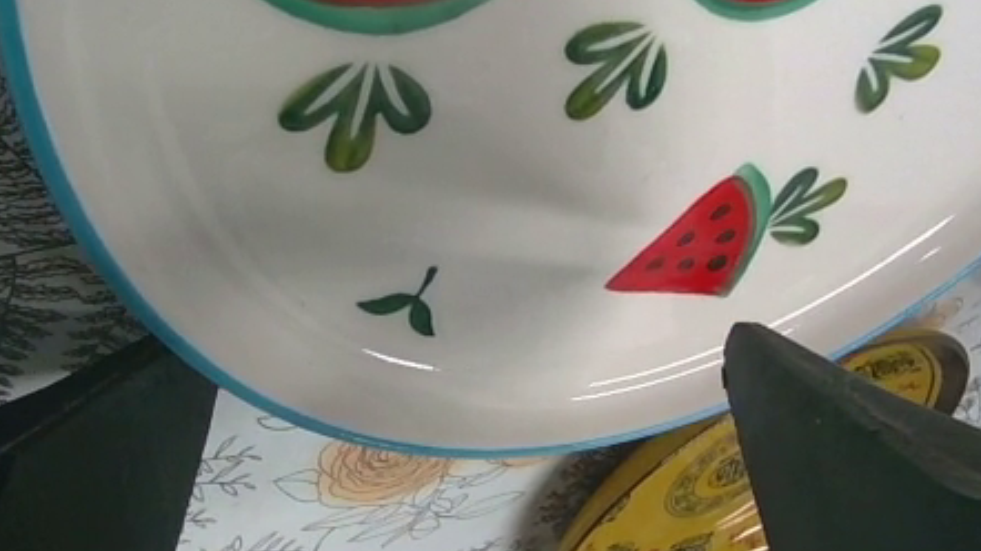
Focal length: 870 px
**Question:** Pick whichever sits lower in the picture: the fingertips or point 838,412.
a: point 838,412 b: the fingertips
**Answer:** a: point 838,412

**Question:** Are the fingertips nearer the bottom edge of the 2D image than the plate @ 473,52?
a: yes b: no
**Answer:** a: yes

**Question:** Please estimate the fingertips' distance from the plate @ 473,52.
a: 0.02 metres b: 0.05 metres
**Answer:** b: 0.05 metres

